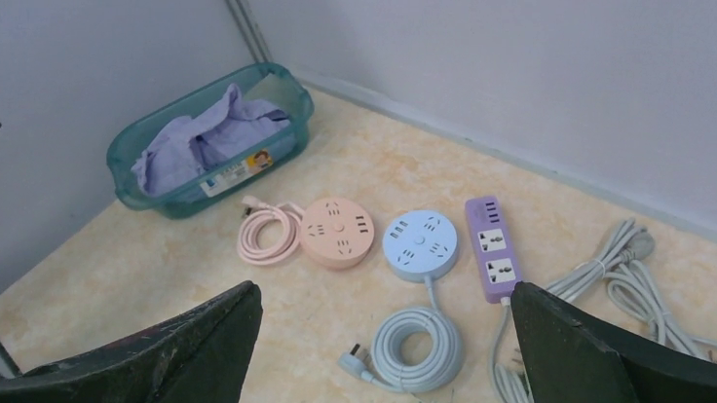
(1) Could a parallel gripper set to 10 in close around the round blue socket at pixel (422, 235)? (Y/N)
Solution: Y
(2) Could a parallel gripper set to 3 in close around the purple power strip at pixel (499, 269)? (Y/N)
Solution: Y
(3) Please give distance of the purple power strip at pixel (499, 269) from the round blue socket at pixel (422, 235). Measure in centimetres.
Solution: ~12.1 cm
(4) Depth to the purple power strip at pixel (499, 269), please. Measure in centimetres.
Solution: ~56.5 cm
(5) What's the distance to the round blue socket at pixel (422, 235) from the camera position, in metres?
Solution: ~0.616 m
